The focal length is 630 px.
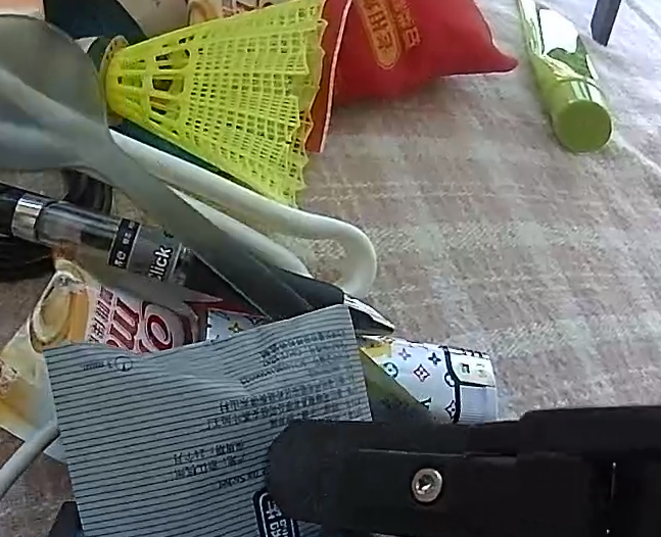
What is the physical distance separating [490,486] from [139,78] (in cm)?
13.5

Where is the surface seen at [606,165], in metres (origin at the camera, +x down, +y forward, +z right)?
(-0.051, 0.274, 0.131)

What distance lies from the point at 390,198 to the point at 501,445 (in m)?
0.14

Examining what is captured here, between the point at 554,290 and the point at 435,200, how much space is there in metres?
0.05

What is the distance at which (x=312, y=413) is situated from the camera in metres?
0.12

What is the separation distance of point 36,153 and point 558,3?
364 mm

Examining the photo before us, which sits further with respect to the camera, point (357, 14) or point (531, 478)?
point (357, 14)

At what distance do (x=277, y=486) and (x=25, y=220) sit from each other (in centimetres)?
7.9

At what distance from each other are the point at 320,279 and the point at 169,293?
0.128ft

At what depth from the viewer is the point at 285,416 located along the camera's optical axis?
0.12m

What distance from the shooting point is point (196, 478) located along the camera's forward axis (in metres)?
0.11

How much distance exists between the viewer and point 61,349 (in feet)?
0.33

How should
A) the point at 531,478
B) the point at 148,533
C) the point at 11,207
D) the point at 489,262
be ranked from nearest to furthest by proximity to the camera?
the point at 531,478
the point at 148,533
the point at 11,207
the point at 489,262

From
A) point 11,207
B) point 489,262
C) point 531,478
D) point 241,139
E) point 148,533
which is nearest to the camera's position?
point 531,478

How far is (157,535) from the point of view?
10.1cm

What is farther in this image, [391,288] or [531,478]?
[391,288]

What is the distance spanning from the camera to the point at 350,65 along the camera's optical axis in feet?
0.67

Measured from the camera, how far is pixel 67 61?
0.491ft

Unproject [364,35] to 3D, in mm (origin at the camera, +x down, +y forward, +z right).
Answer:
(-80, 206, 14)

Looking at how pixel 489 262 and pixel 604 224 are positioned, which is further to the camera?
pixel 604 224

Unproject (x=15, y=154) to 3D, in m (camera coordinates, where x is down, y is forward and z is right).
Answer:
(-0.029, 0.135, -0.073)

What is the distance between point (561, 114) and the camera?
0.834 feet

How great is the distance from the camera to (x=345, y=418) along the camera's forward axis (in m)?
0.13
